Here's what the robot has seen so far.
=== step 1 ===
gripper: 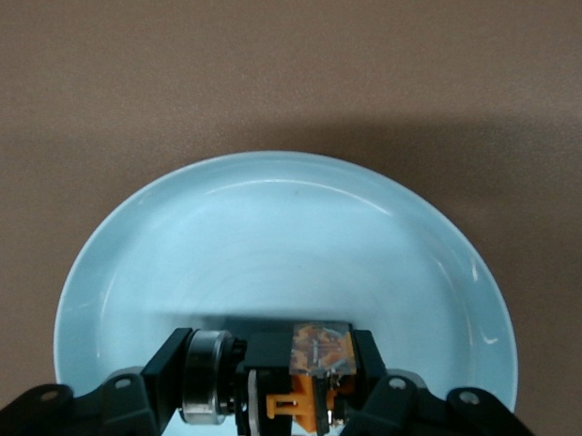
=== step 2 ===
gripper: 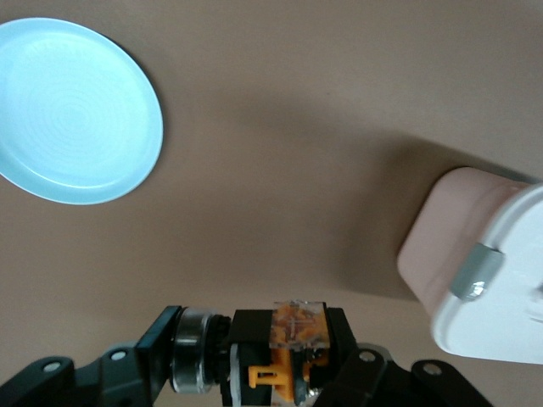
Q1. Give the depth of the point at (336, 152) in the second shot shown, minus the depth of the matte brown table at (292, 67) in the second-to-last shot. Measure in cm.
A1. 28.7 cm

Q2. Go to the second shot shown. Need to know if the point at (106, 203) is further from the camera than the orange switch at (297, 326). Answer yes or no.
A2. yes

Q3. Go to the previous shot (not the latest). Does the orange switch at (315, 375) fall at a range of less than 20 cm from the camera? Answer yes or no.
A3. yes

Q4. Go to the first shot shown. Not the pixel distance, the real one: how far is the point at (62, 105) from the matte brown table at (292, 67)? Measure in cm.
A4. 9.6 cm

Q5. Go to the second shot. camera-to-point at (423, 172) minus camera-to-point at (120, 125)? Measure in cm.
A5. 10.9 cm

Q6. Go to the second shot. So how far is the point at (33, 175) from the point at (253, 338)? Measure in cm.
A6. 35.8 cm

